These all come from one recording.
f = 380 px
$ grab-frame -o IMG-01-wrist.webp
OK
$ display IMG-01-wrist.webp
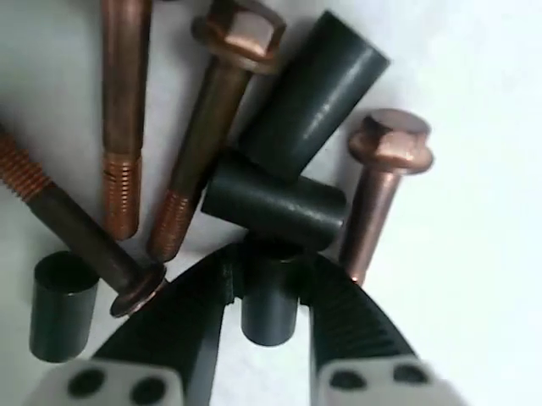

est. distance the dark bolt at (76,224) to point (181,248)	1.2 in
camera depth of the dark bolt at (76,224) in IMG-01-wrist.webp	3.8 in
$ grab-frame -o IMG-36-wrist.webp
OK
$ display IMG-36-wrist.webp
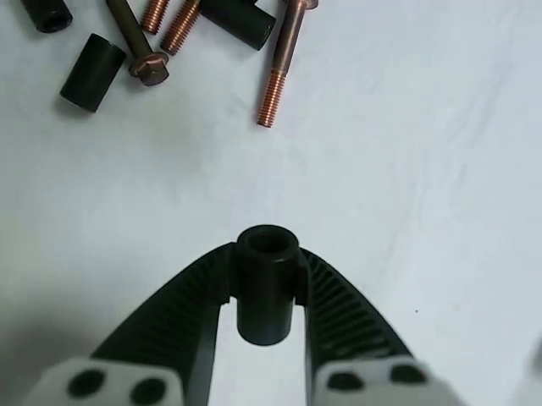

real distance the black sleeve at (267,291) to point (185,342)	1.7 in
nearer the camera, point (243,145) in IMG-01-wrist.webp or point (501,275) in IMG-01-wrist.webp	point (243,145) in IMG-01-wrist.webp
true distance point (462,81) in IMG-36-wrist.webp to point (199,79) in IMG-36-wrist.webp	5.8 in
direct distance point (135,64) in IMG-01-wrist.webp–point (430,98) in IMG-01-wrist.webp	2.6 in
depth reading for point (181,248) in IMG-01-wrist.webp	4.7 in
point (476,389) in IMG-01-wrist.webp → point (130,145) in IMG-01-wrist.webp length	6.0 in
